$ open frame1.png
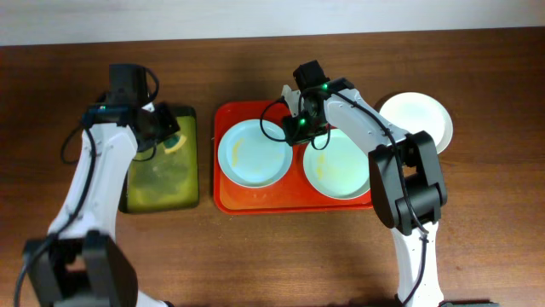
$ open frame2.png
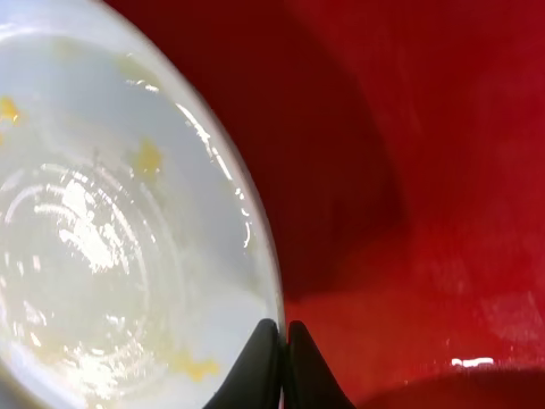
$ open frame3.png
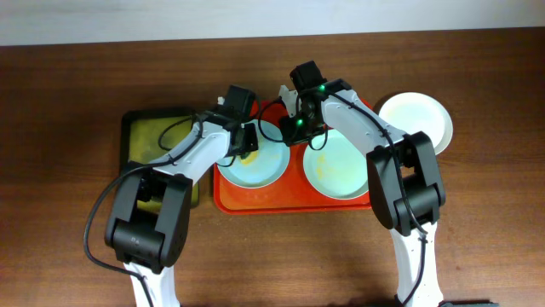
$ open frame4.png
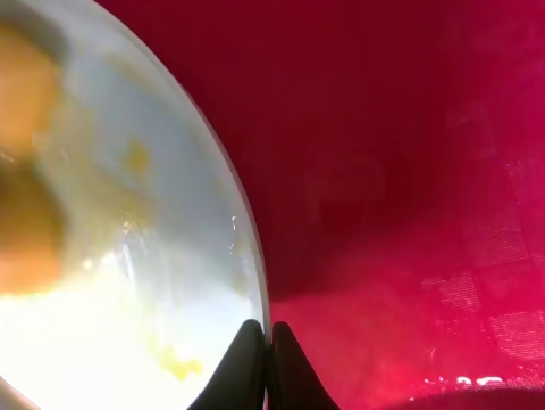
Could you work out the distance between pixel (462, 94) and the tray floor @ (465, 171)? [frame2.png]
0.018 m
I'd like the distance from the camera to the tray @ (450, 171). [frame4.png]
0.090 m
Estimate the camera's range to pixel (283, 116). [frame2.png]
0.101 m
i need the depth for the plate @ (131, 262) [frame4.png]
0.118 m
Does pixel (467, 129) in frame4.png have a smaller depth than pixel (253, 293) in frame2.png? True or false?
True
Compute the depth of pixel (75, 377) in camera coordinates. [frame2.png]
0.141 m
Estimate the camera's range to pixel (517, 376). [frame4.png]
0.095 m
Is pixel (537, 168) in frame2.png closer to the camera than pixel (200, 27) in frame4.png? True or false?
True
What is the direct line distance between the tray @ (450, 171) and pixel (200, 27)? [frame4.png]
0.077 m
